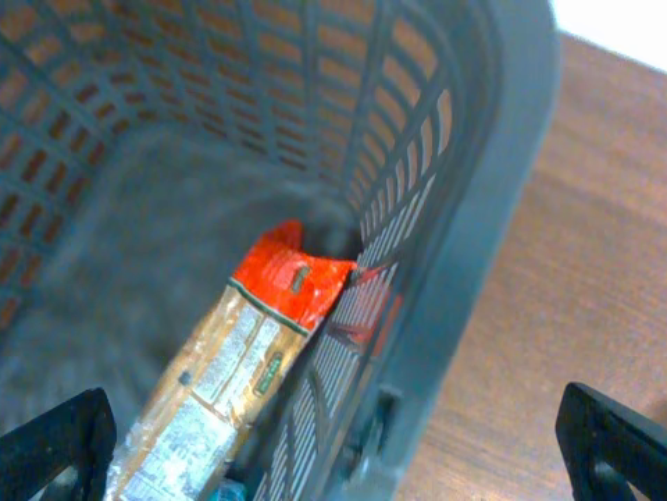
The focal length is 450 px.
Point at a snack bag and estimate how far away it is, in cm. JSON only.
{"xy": [228, 369], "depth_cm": 32.1}
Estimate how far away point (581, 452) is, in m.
0.086
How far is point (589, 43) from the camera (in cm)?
44.8
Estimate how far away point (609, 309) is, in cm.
40.0
